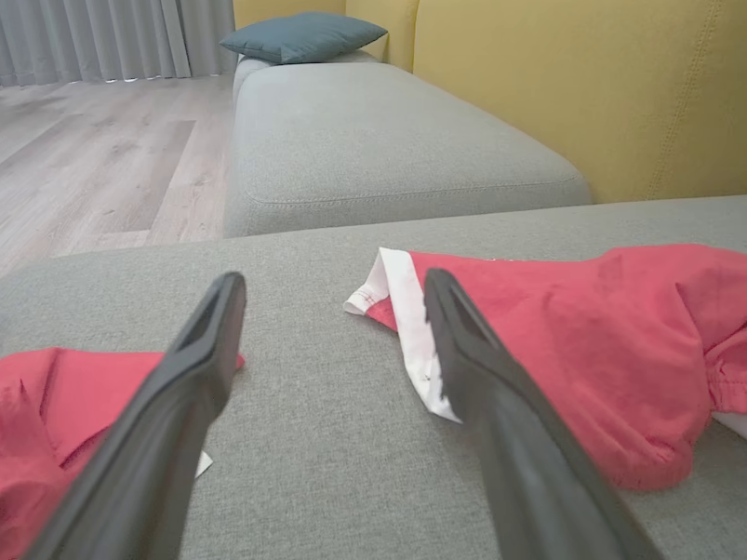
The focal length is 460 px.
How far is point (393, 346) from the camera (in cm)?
29.8
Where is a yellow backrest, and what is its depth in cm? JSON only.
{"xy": [649, 48], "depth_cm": 61.9}
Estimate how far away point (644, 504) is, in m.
0.207
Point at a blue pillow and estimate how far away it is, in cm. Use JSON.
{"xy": [302, 36], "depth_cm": 161.1}
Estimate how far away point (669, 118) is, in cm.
61.6
